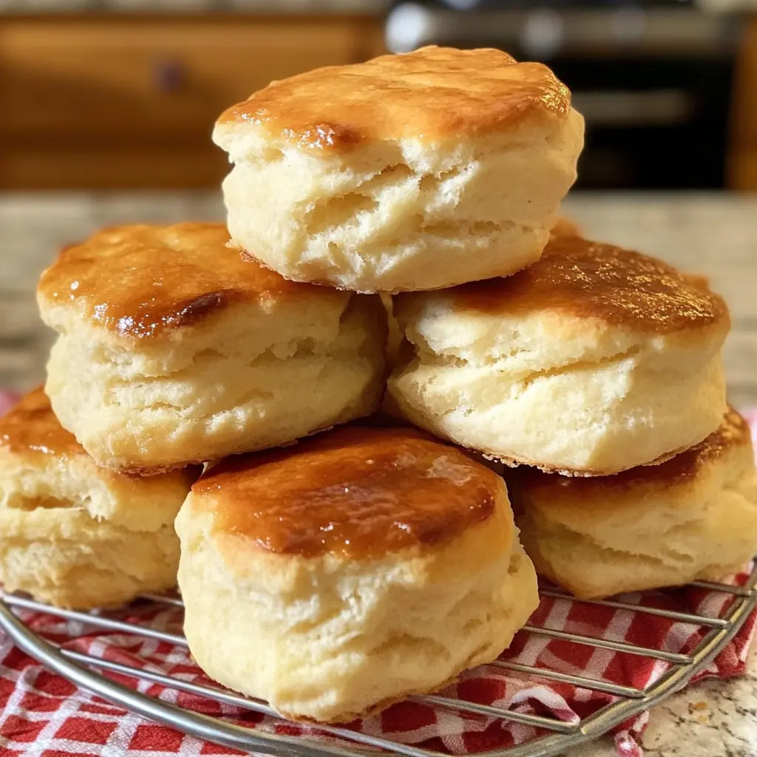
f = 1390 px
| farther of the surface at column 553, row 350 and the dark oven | dark oven |
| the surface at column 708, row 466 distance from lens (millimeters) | 1060 |
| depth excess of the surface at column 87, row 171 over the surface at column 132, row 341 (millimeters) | 1897 |
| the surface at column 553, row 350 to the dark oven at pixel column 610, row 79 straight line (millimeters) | 1786 |
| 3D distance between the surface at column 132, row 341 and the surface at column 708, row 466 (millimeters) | 443 |
